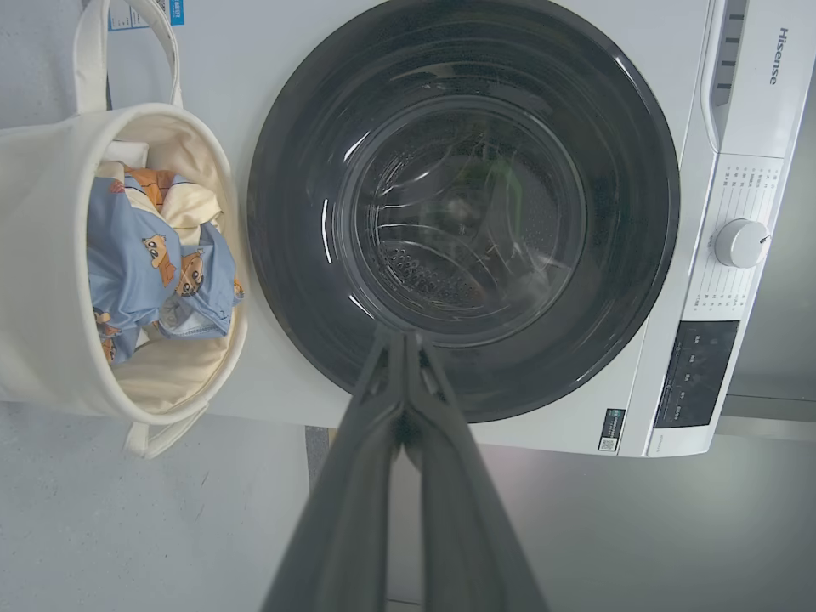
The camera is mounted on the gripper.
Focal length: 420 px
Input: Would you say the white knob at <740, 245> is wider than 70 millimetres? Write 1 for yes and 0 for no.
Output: 0
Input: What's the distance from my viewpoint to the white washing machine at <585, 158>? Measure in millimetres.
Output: From the lens, the white washing machine at <585, 158> is about 459 millimetres away.
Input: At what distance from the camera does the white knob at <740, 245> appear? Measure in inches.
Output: Looking through the camera, the white knob at <740, 245> is about 17.9 inches away.
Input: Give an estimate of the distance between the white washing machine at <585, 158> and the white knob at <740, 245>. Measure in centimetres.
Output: The distance separating the white washing machine at <585, 158> and the white knob at <740, 245> is roughly 19.9 centimetres.
